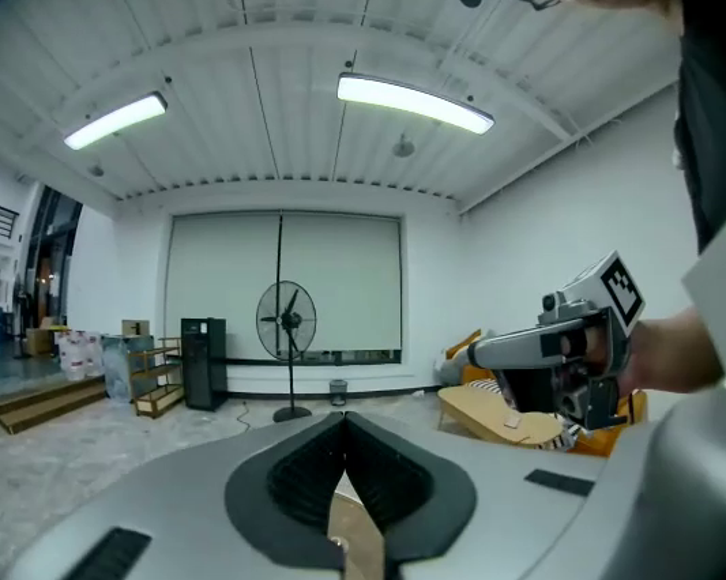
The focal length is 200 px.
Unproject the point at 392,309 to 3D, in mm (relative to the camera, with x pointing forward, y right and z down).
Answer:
(2967, 436, 284)

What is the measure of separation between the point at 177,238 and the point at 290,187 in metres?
1.897

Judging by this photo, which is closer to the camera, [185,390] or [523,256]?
[185,390]

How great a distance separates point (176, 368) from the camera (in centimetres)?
181.4

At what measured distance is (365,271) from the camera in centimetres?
293.6

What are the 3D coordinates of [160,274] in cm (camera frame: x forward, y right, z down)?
(213.2, -285.4, -29.3)

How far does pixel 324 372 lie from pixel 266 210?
96.37 inches

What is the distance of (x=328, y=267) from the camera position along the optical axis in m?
2.820

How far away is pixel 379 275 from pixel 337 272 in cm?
61.0

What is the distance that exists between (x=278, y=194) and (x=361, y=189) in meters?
1.151

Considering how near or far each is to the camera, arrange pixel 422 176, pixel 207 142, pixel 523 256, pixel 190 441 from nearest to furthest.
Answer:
pixel 190 441 → pixel 207 142 → pixel 523 256 → pixel 422 176

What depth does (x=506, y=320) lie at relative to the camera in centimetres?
237.8

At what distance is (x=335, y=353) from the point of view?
289.6 centimetres

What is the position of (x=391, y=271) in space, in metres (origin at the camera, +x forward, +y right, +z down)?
(3.032, 0.421, -0.272)

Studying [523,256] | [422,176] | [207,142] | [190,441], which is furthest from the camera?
[422,176]

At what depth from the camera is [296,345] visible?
6.124 ft

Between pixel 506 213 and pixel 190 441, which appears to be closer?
pixel 190 441

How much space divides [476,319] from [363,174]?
258.2 centimetres

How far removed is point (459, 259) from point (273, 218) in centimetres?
285.8

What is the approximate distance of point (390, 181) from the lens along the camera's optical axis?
274.1 cm

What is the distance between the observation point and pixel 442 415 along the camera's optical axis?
1525 mm

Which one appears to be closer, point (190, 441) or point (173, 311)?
point (190, 441)

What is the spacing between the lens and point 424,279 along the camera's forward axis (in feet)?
9.613
